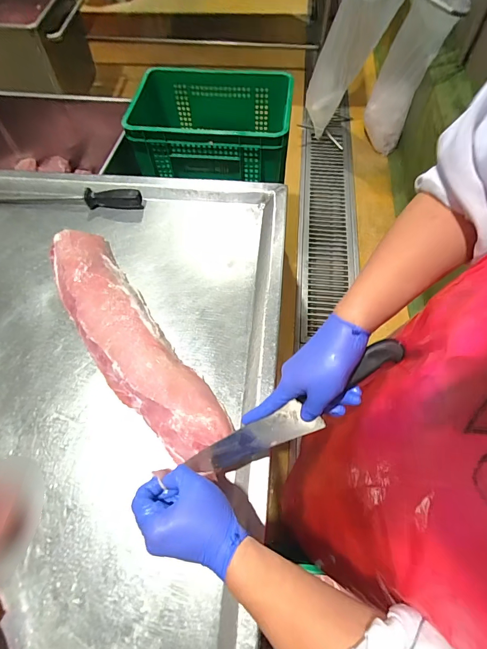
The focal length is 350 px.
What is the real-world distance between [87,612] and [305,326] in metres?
1.256

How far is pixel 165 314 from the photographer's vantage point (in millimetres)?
643

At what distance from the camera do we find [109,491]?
51.5 cm

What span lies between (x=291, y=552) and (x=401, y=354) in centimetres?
80.1

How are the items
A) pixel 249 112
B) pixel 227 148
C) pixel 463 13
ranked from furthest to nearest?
pixel 463 13
pixel 249 112
pixel 227 148

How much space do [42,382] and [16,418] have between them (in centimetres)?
6.7

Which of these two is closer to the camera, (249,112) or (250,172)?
(250,172)

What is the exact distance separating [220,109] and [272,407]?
1256 mm

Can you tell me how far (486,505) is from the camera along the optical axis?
198 mm

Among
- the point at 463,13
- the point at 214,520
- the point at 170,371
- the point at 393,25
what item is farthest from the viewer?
the point at 393,25

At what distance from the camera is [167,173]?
1172 mm

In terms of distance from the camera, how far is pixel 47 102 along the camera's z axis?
1.289 meters

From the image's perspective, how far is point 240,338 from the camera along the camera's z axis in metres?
0.615

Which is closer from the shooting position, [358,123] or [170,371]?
[170,371]

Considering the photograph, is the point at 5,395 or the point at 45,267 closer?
the point at 5,395

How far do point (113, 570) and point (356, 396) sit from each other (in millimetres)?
405

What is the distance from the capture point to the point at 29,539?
1.626ft

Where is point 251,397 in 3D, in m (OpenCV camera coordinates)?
(0.013, 0.116, 0.553)

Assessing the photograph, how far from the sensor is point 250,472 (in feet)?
1.637

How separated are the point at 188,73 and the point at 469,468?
1.400 meters

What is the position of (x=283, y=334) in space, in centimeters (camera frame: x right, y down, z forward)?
(17.7, 4.6, 151.6)

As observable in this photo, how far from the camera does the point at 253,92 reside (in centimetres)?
121.9

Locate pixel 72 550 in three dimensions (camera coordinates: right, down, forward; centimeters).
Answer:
(-24.1, 31.8, 48.6)
